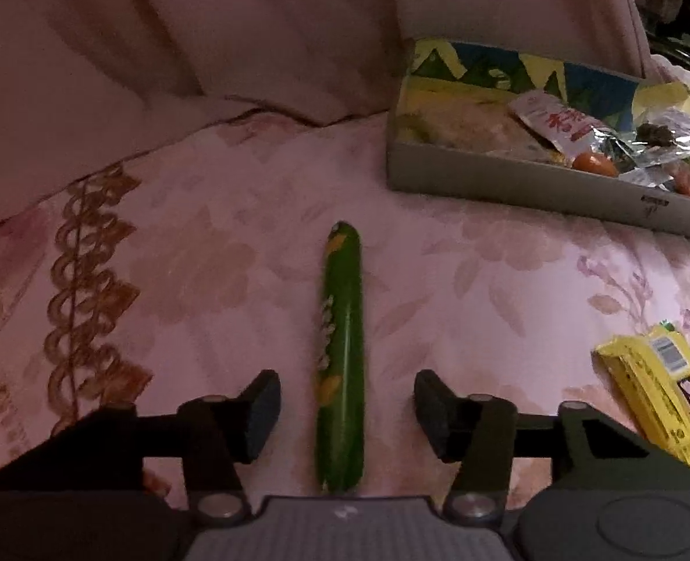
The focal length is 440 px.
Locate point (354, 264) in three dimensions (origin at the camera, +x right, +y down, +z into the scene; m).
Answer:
(0.004, -0.007, 0.190)

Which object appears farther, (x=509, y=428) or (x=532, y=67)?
(x=532, y=67)

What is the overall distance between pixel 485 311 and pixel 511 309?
0.046ft

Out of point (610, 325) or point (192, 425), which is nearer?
point (192, 425)

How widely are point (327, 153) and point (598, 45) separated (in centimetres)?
37.4

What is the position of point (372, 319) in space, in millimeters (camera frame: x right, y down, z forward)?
(12, 18, 195)

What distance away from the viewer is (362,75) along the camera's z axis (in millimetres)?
407

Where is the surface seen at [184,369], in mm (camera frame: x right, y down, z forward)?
(-66, 37, 167)

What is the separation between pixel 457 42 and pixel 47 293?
456 millimetres

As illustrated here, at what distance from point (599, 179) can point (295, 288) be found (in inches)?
7.83

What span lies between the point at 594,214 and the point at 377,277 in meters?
0.160

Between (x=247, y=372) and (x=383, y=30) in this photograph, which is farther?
(x=383, y=30)

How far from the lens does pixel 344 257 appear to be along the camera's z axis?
0.191 meters

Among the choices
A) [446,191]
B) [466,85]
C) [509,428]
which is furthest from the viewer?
[466,85]

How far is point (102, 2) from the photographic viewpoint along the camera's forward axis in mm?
266

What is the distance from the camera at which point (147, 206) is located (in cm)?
23.9

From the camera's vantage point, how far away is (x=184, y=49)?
317 mm

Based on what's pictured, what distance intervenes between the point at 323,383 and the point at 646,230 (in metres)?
0.250

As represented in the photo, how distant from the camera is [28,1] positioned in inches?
9.33

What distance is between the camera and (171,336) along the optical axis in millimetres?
178

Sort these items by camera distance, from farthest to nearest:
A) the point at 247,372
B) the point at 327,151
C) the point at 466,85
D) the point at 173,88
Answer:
the point at 466,85, the point at 173,88, the point at 327,151, the point at 247,372

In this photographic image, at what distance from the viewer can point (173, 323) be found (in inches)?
7.20

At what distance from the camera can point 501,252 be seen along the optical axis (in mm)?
228
